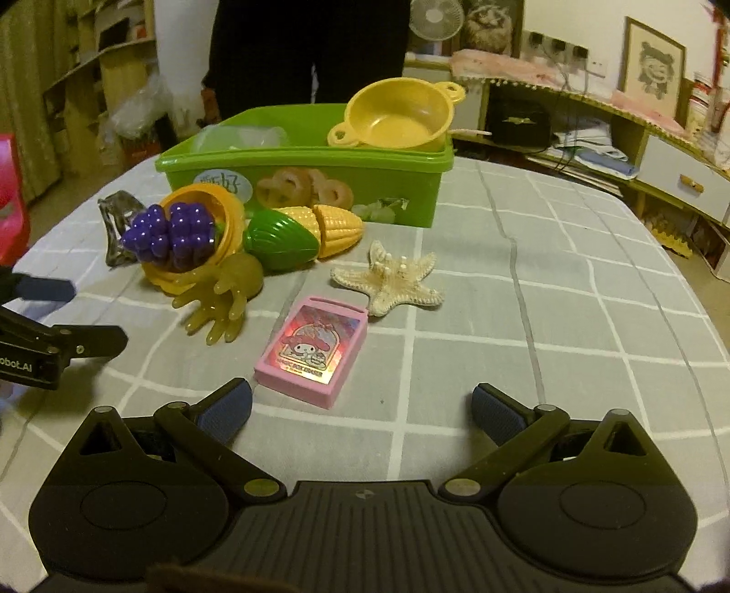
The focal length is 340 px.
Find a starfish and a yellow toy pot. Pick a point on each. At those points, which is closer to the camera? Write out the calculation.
Starfish: at (393, 278), depth ≈ 19.6 cm
Yellow toy pot: at (397, 114), depth ≈ 24.7 cm
Compare the depths: 19.6 < 24.7
Closer to the camera: starfish
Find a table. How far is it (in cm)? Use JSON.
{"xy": [548, 319], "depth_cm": 18.8}
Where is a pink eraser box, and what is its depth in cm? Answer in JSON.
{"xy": [315, 351], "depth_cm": 15.3}
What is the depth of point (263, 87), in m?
0.546
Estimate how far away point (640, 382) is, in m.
0.151
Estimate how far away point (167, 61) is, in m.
1.159
